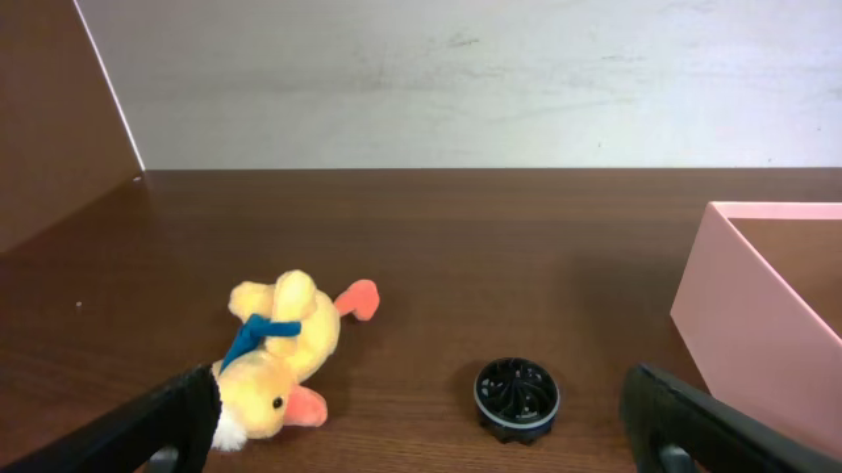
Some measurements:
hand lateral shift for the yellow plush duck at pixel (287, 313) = Left 3.4 inches
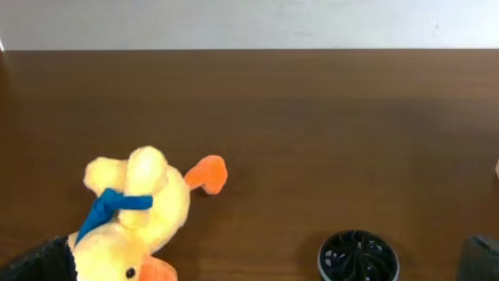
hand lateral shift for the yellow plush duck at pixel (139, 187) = Left 3.4 inches
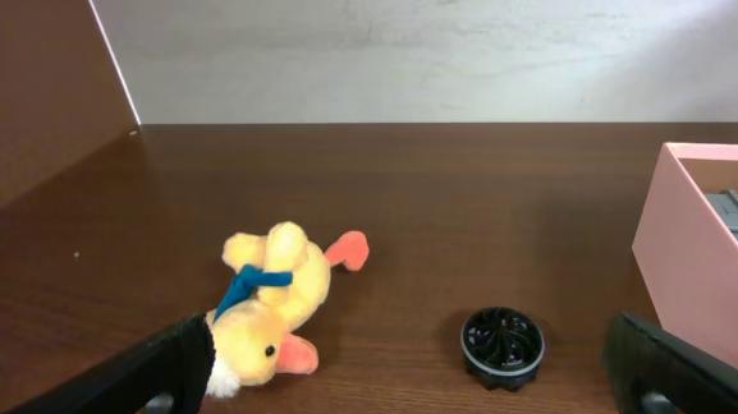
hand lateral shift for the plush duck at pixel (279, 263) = Left 3.4 inches
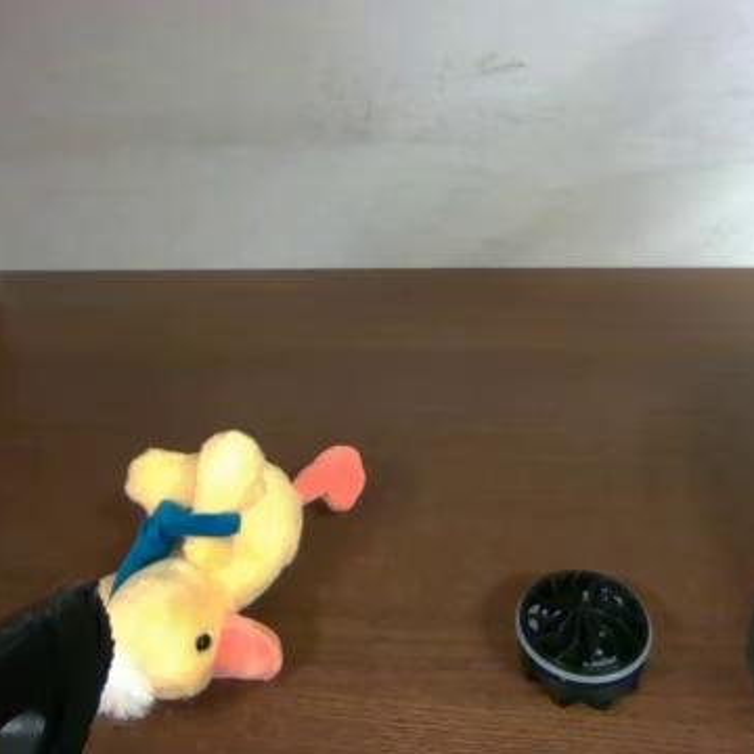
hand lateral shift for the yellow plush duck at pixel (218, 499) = Left 3.4 inches
